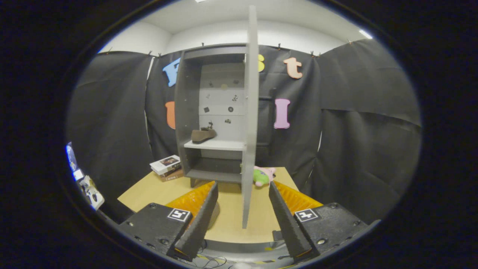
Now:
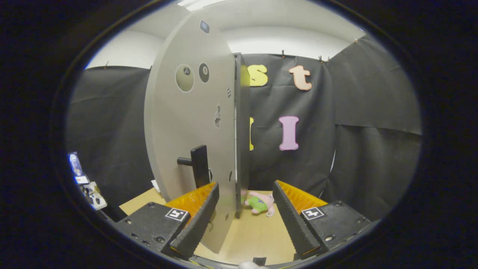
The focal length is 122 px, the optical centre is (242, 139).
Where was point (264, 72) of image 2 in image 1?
[261, 61]
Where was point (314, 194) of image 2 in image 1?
[304, 172]
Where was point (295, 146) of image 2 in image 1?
[287, 125]
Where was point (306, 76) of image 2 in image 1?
[298, 67]
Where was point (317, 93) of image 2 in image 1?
[306, 81]
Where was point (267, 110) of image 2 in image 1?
[263, 93]
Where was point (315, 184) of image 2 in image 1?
[305, 163]
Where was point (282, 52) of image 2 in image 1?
[278, 45]
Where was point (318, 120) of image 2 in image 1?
[306, 104]
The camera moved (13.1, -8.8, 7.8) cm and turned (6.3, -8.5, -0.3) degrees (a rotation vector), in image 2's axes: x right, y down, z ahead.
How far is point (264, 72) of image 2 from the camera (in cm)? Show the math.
Same point in image 1: (261, 61)
Lens distortion: too large to triangulate
Depth: about 87.0 cm
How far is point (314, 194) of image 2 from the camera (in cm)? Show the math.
Same point in image 1: (304, 172)
Lens distortion: too large to triangulate
Depth: about 95.1 cm
